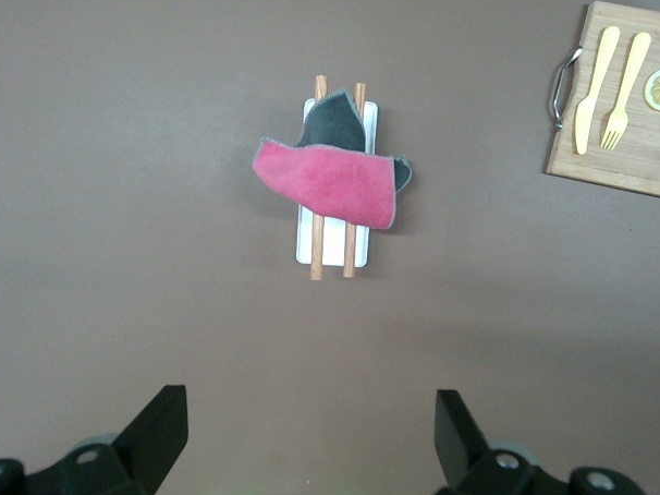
Question: How far is the point at column 659, row 185 to the cloth at column 333, row 183 (cm)? Reply in plain English.
Answer: The distance separating the point at column 659, row 185 and the cloth at column 333, row 183 is roughly 48.3 cm.

Question: Is the point at column 659, row 185 further back in the scene than the cloth at column 333, row 183? (Y/N)
Answer: Y

Question: Estimate the distance that separates the point at column 528, row 43 and the point at column 216, row 451. Give it in cm. Reply in plain English.
Answer: Between the point at column 528, row 43 and the point at column 216, row 451, the distance is 79.2 cm.

Question: Tell me how far into the scene the point at column 216, row 451 sits, measured from the camera. Give it in cm. Reply in plain English.
Answer: The photo places the point at column 216, row 451 at a depth of 69.1 cm.

